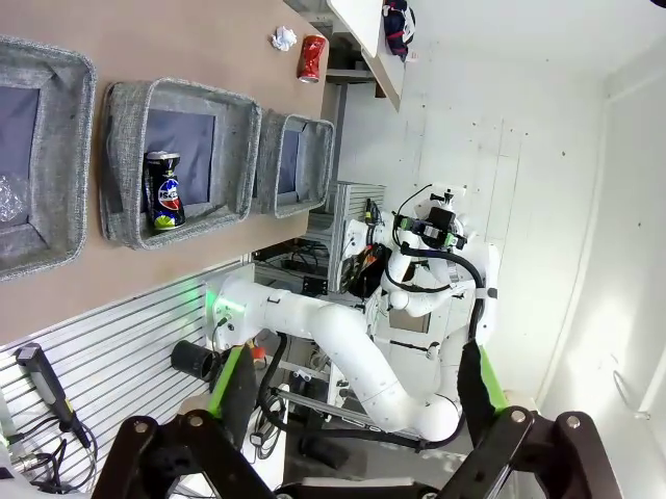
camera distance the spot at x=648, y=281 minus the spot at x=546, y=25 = -1.2 feet
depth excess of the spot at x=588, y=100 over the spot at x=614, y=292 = 1.6 feet
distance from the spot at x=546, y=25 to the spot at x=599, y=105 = 3.6 feet
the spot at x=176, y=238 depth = 1.6 feet
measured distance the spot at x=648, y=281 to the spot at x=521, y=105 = 6.5 feet
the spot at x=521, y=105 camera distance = 9.8 feet
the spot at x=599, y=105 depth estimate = 8.8 feet
